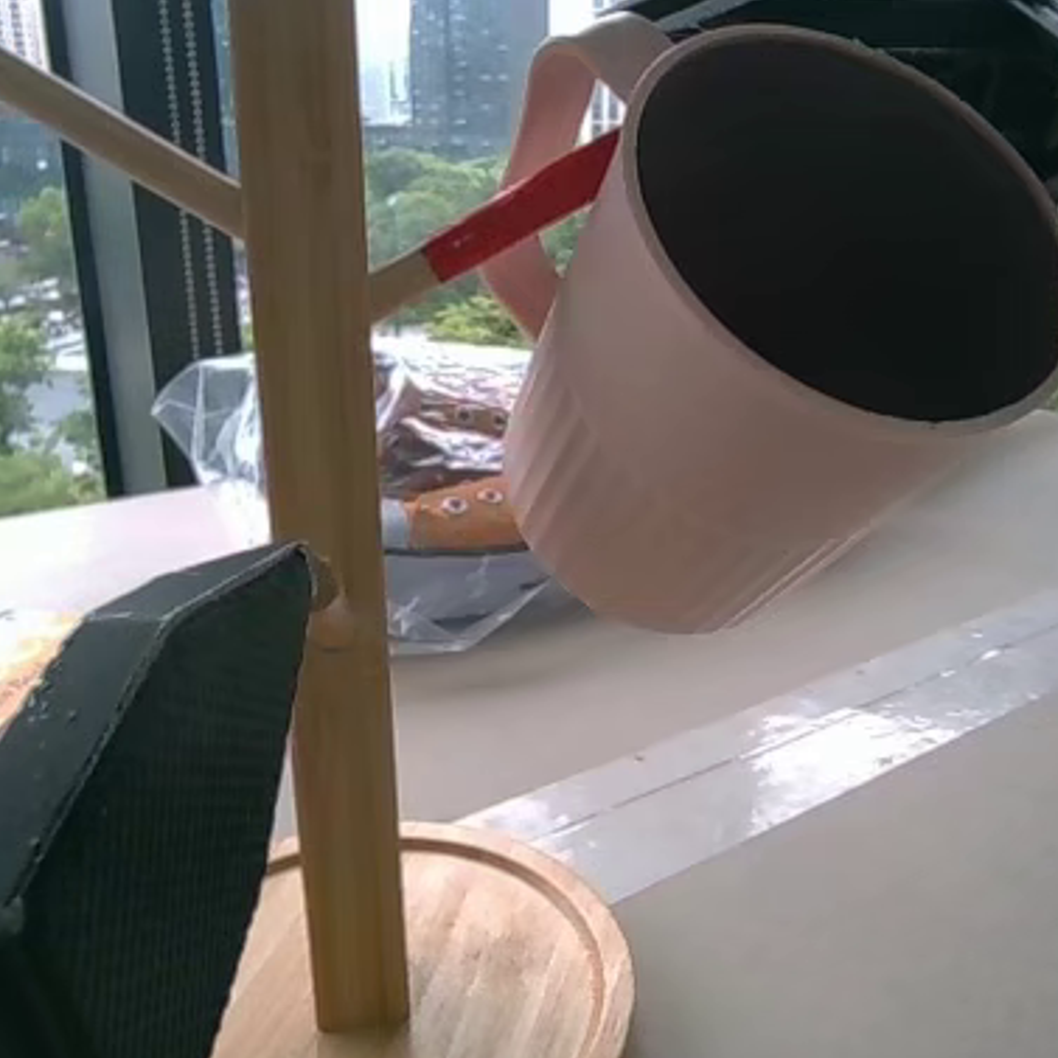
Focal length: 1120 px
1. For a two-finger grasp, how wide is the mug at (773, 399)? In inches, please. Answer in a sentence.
The true width of the mug at (773, 399) is 3.6 inches.
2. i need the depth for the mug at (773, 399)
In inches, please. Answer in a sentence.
In camera coordinates, the mug at (773, 399) has a depth of 5.6 inches.
